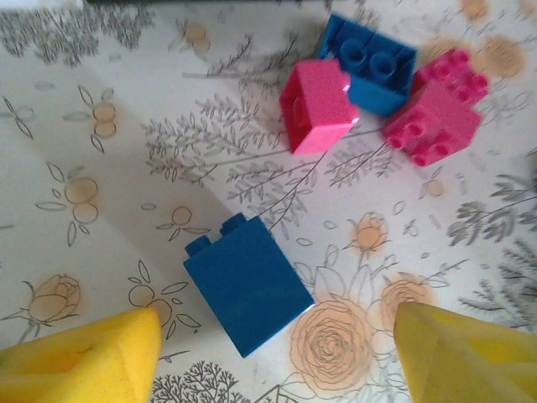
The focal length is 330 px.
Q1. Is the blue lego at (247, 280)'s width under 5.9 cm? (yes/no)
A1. yes

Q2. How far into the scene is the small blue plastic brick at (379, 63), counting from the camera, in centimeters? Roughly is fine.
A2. ~16 cm

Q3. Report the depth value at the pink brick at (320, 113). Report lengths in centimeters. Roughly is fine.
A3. ~13 cm

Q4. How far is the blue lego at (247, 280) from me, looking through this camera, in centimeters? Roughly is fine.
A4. ~11 cm

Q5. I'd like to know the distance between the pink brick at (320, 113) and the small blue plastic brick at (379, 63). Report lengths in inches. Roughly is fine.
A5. ~2 in

